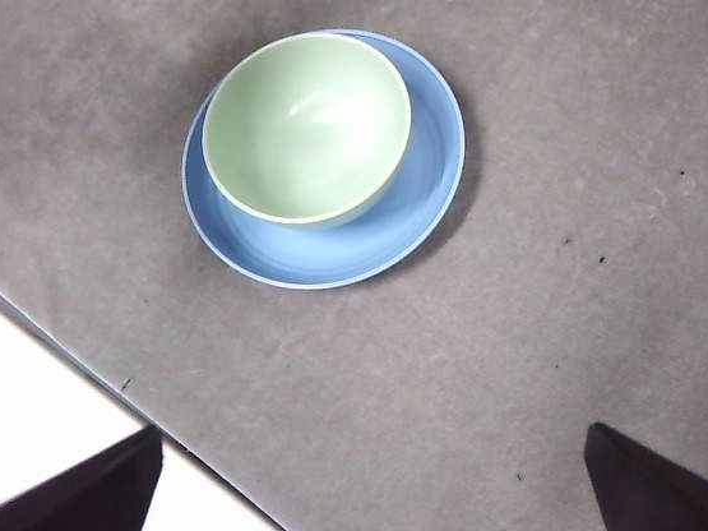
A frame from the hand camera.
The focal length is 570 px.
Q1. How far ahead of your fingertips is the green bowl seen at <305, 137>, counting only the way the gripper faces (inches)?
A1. 13.8 inches

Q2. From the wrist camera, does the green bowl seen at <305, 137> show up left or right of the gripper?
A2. Left

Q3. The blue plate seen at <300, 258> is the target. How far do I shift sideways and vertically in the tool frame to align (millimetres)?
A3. Left by 54 millimetres, down by 48 millimetres

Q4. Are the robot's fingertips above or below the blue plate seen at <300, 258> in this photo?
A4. Below

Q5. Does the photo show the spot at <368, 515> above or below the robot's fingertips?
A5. Below

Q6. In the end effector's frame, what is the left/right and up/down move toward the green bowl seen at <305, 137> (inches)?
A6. Left by 2.1 inches, up by 1.3 inches

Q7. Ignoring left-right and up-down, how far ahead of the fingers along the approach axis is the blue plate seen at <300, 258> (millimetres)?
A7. 299 millimetres

